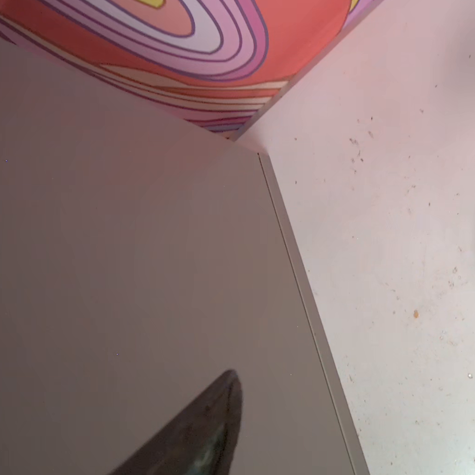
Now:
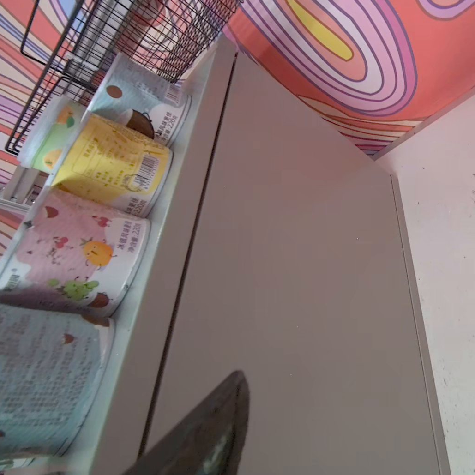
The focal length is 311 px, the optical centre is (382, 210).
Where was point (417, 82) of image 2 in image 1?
[268, 33]
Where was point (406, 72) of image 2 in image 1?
[249, 21]
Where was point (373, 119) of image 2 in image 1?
[222, 85]
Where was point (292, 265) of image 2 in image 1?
[81, 330]
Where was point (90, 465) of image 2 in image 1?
out of view
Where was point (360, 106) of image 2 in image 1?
[199, 70]
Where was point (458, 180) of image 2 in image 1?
[334, 148]
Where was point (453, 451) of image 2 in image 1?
[368, 449]
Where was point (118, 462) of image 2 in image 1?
out of view
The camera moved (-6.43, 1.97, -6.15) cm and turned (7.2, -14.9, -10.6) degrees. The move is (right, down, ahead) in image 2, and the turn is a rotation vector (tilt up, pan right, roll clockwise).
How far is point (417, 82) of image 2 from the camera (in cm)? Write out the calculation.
Match in image 1: (268, 33)
Lens distortion: small, but non-square pixels can throw off triangulation
Depth by eye ≈ 57.7 cm
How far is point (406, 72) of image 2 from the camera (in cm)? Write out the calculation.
Match in image 1: (249, 21)
Lens distortion: small, but non-square pixels can throw off triangulation
Depth by eye ≈ 56.1 cm
